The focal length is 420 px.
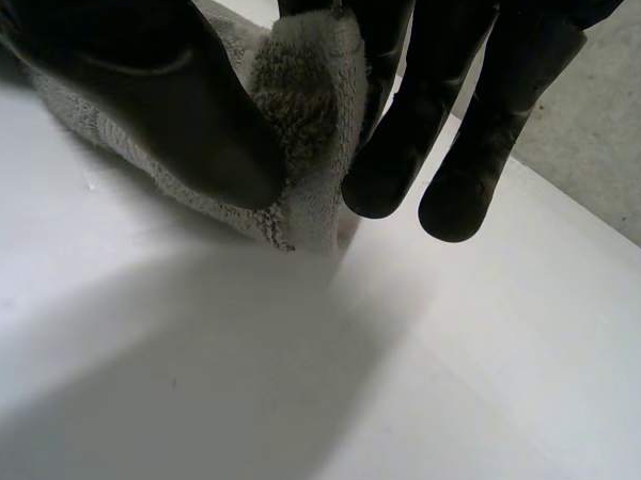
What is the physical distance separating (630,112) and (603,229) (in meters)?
0.16

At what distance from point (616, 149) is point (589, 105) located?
7.2cm

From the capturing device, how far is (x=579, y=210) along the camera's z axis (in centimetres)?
55.6

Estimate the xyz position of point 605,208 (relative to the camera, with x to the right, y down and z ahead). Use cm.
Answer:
(40.6, -4.5, 59.7)

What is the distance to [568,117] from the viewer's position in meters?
0.59

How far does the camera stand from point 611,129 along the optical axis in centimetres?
56.9

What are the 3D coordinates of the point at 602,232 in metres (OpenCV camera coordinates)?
(0.359, -0.010, 0.534)

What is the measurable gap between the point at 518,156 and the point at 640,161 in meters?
0.15

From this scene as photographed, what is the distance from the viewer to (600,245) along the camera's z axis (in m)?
0.50

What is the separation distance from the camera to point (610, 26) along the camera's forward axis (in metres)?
0.54

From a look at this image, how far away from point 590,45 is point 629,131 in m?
0.13

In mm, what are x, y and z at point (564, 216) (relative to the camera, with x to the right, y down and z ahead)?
(300, -29, 515)

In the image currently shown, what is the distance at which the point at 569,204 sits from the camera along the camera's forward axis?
557 mm

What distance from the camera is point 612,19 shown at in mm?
541

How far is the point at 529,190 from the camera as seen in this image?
1.742 ft

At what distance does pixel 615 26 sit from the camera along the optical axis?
54.1cm
